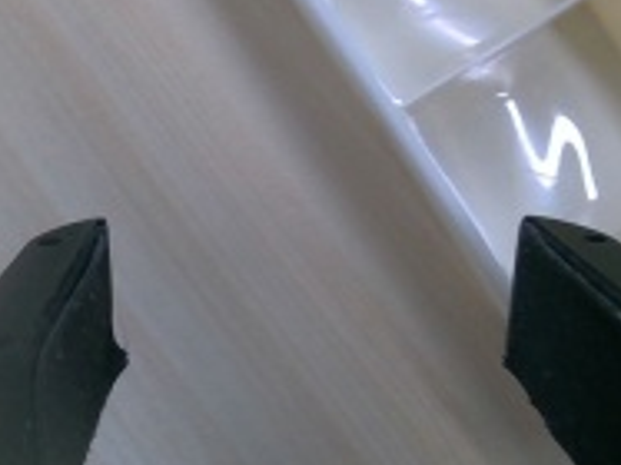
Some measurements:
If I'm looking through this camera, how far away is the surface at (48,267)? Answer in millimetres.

It's roughly 87 millimetres from the lens.

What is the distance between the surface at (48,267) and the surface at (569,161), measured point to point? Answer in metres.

I'd say 0.15 metres.

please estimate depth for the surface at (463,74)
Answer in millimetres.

Its depth is about 193 millimetres.

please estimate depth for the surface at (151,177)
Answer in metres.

It's 0.20 metres away.

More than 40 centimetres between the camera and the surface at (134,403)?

No

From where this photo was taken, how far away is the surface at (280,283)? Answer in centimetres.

20 centimetres from the camera.

